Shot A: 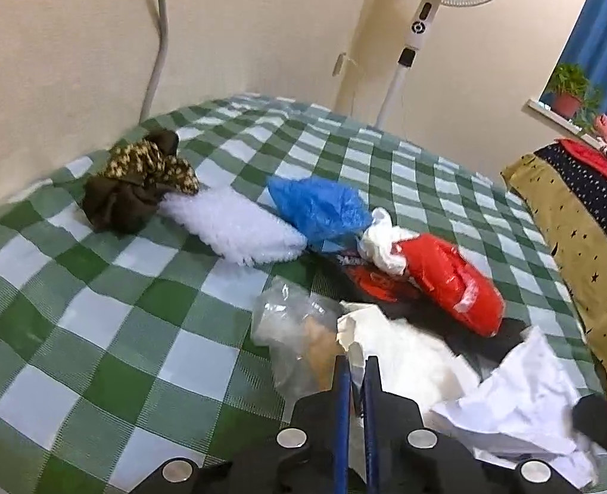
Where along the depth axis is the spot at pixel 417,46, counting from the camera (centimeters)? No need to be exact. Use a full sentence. From the look of it, the spot at pixel 417,46 is 110 cm from the camera.
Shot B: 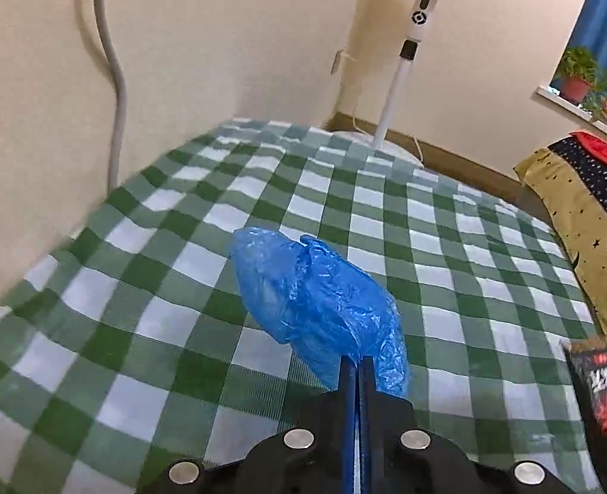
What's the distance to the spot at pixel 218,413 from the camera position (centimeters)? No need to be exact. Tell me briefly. The depth of the spot at pixel 218,413 is 17 cm.
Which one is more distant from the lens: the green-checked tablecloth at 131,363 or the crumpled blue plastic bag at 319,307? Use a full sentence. From the camera's viewpoint, the farther of the green-checked tablecloth at 131,363 and the crumpled blue plastic bag at 319,307 is the green-checked tablecloth.
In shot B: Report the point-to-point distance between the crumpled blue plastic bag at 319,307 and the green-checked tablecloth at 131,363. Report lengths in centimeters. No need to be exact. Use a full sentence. Measured point to point, the crumpled blue plastic bag at 319,307 and the green-checked tablecloth at 131,363 are 13 cm apart.
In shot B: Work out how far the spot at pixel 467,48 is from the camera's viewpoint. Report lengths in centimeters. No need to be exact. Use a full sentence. The depth at the spot at pixel 467,48 is 115 cm.
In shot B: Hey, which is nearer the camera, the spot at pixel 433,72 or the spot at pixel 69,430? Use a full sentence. Measured from the camera, the closer of the spot at pixel 433,72 and the spot at pixel 69,430 is the spot at pixel 69,430.
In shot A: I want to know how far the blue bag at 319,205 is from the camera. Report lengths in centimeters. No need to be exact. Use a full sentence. From the look of it, the blue bag at 319,205 is 25 cm from the camera.
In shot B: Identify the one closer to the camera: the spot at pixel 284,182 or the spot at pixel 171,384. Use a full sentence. Weighing the spot at pixel 284,182 against the spot at pixel 171,384 for camera distance, the nearer is the spot at pixel 171,384.
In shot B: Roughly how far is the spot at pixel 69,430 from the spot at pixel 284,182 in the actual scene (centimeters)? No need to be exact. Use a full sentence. The straight-line distance between the spot at pixel 69,430 and the spot at pixel 284,182 is 29 cm.
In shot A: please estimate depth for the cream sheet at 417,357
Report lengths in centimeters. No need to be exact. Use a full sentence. From where the picture was taken, the cream sheet at 417,357 is about 14 cm away.
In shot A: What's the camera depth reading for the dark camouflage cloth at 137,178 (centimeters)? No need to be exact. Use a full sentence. Along the camera's viewing axis, the dark camouflage cloth at 137,178 is 22 cm out.
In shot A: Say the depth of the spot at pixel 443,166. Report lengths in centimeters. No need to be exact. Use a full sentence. The estimated depth of the spot at pixel 443,166 from the camera is 49 cm.
